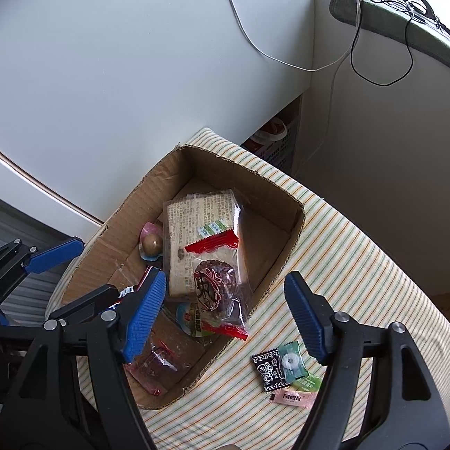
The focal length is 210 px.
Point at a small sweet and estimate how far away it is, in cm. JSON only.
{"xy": [151, 242], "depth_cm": 24.2}
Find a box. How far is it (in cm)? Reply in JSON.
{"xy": [272, 216], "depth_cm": 23.0}
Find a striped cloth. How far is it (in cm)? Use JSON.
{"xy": [370, 294], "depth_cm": 19.0}
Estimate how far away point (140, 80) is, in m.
0.203
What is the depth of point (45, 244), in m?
0.350
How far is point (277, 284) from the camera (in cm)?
21.7
